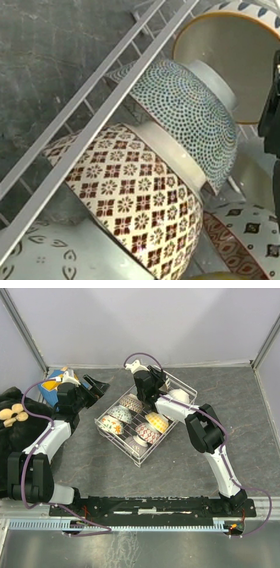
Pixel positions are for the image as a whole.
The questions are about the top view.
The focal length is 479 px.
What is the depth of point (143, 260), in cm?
24.1
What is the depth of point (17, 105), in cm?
35.7
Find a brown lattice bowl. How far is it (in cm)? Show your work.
Position in the image: (132, 193)
Endpoints: (94, 141), (196, 243)
Size in pixels = sqrt((196 - 94)**2 + (243 - 141)**2) = 144 px
Physical size ~ 8.1 cm
Depth = focal length * physical size / size in pixels = 479 * 8.1 / 144 = 26.9 cm
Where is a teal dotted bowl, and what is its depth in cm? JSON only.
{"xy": [187, 102], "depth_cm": 29.6}
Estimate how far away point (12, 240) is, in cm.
21.3
